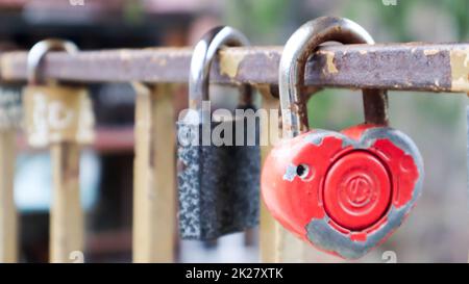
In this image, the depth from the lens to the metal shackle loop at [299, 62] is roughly four hundred thirteen millimetres.
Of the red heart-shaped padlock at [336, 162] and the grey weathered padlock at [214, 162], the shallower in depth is the red heart-shaped padlock.
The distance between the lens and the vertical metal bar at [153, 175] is five hundred eighty-six millimetres.
